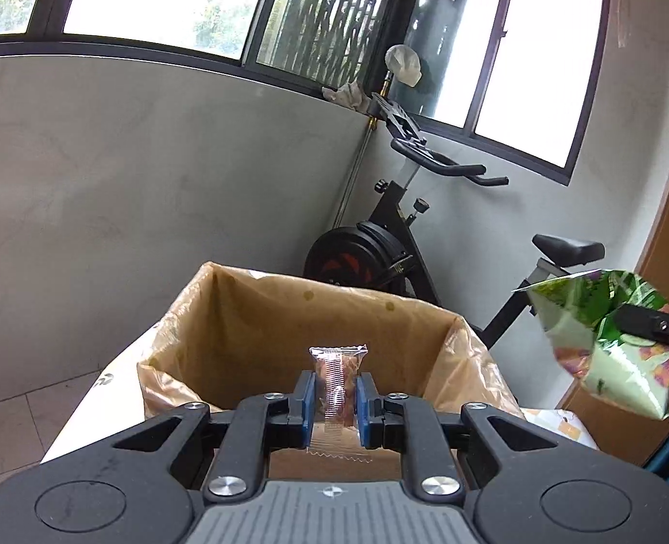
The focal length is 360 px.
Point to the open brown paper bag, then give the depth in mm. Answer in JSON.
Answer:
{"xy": [293, 324], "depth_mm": 385}

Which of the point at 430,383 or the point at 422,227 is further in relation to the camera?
the point at 422,227

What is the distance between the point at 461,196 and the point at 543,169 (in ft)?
1.237

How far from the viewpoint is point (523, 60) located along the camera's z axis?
127.2cm

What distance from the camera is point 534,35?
3.935ft

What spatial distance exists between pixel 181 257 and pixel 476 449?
1.242 meters

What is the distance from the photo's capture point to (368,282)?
1.373m

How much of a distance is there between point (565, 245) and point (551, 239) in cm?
6.0

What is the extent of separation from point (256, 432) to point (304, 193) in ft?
4.869

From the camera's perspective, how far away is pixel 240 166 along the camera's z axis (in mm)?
1205

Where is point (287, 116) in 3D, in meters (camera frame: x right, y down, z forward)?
(-0.174, -0.582, 1.258)

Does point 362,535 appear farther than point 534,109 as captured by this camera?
No

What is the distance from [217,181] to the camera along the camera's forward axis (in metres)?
1.160

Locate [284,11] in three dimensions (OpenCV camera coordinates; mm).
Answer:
(-204, -1076, 1197)

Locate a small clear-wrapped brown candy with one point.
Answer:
(337, 382)

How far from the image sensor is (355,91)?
4.956 feet

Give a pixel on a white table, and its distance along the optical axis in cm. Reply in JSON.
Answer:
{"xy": [104, 382], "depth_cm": 41.0}

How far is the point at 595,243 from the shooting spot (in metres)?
0.837

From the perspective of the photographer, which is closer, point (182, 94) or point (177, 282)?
point (182, 94)

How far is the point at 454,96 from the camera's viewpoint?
4.977 ft

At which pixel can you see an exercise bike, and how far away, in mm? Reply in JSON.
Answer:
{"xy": [414, 257], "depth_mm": 1287}
